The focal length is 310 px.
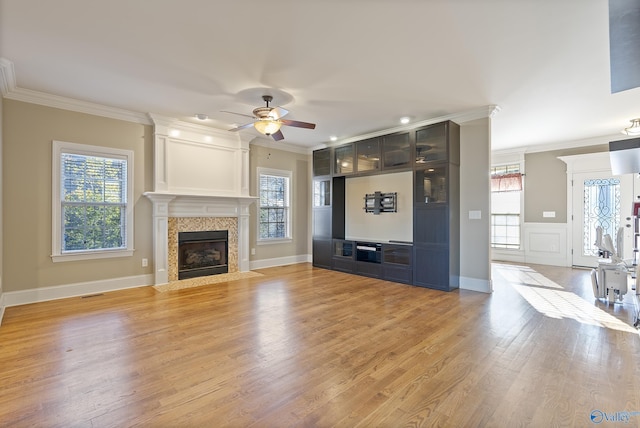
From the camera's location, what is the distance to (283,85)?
157 inches

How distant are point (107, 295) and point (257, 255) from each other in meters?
2.97

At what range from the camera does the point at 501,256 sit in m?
8.23

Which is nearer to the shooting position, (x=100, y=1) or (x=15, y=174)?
(x=100, y=1)

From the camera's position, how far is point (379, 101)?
461cm

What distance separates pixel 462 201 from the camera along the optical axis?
17.1ft

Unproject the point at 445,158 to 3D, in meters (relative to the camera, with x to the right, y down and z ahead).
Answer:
(2.07, -0.91, 5.03)

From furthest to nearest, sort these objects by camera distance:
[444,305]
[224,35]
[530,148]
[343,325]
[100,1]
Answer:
[530,148]
[444,305]
[343,325]
[224,35]
[100,1]

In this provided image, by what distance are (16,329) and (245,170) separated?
433 centimetres

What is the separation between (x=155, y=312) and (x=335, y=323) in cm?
232

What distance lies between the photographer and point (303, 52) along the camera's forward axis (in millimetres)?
3211

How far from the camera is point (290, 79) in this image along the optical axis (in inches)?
150

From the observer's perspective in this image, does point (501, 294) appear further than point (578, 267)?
No

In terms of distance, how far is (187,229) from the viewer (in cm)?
589

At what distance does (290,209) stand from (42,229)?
182 inches

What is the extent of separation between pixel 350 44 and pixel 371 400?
10.3 feet

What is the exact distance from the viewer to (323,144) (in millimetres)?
7492

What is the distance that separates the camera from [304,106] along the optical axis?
4.81 meters

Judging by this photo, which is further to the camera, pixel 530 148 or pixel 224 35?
pixel 530 148

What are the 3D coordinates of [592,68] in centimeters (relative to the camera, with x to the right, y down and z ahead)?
(316, -169, 354)

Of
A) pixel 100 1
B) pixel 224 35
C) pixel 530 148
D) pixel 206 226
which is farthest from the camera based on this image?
pixel 530 148

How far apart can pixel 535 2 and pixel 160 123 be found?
545cm

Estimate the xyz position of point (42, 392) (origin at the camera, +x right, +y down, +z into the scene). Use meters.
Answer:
(-1.96, 1.26, 2.15)
